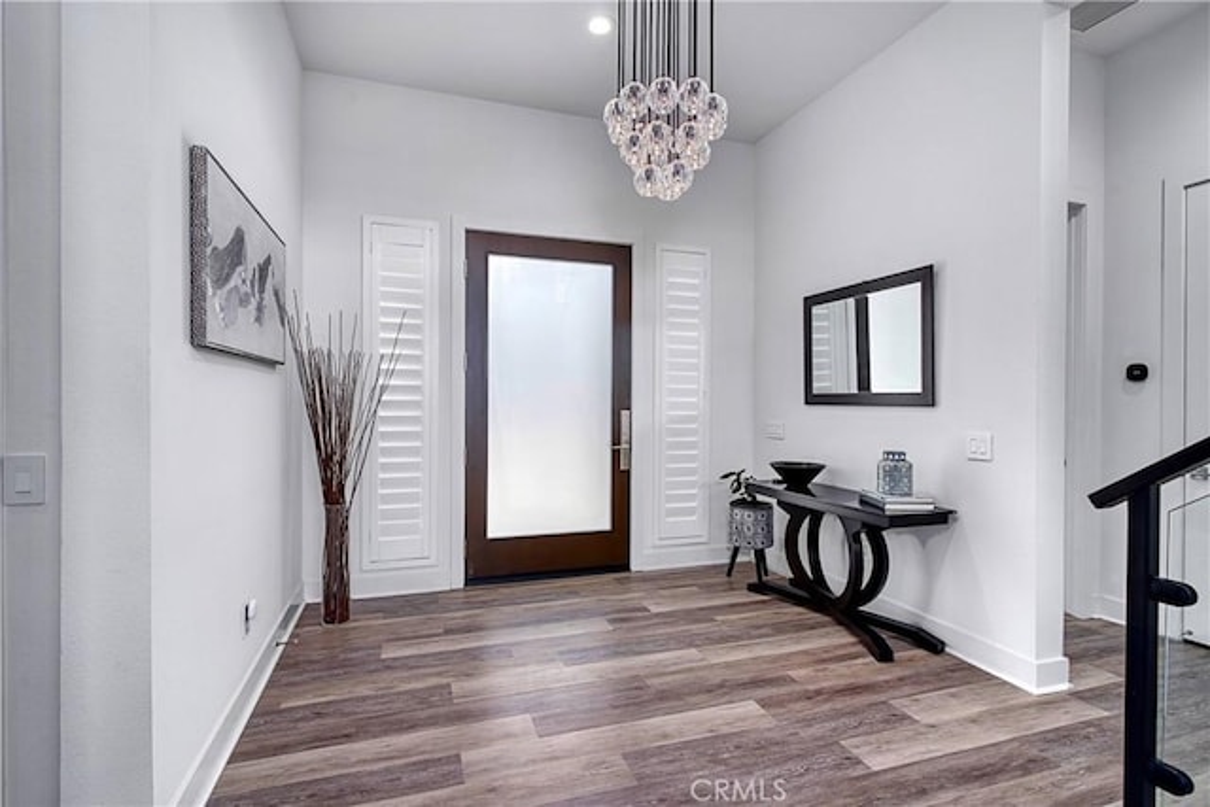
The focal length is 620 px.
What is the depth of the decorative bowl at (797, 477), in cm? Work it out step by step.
Edges: (769, 465), (825, 468)
True size ≈ 33.1 cm
Apparent size = sqrt((825 - 769)^2 + (468 - 465)^2) = 56 px
Depth = focal length * true size / apparent size = 620 * 33.1 / 56 = 366.5 cm
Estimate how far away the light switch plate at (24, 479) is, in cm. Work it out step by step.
Edges: (24, 453), (24, 506)
True size ≈ 12.8 cm
Apparent size = 506 - 453 = 53 px
Depth = focal length * true size / apparent size = 620 * 12.8 / 53 = 149.7 cm
